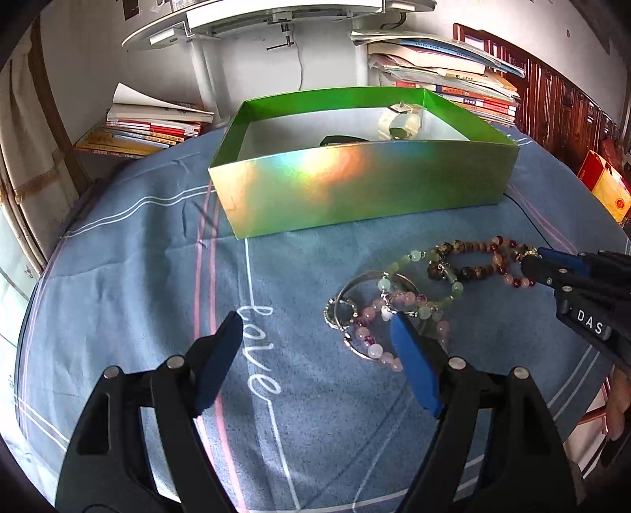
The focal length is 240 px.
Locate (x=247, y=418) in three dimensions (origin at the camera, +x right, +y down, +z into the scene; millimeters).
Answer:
(-39, 97, 112)

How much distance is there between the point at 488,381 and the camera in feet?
0.20

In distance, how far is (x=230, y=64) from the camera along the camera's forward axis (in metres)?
0.42

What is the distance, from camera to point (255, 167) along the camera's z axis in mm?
154

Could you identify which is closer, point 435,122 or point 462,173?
point 462,173

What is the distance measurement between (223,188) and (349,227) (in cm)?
10.6

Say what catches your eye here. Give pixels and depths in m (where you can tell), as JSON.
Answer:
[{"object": "pale bangle", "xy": [402, 122]}, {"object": "shiny green box", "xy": [355, 190], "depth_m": 0.179}]

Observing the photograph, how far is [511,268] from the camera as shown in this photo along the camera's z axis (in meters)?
0.16

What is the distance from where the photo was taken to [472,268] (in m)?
0.15

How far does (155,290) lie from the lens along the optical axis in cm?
17.4

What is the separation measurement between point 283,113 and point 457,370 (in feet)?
1.14

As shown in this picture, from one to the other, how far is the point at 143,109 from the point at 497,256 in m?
0.55

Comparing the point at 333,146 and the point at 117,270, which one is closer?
the point at 333,146

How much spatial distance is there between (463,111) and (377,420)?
0.32 meters

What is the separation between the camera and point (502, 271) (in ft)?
0.49

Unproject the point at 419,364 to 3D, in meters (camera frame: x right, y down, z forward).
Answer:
(0.039, 0.042, 0.077)

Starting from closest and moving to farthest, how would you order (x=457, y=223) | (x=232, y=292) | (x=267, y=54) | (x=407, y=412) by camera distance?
(x=407, y=412), (x=232, y=292), (x=457, y=223), (x=267, y=54)

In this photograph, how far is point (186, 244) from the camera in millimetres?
211
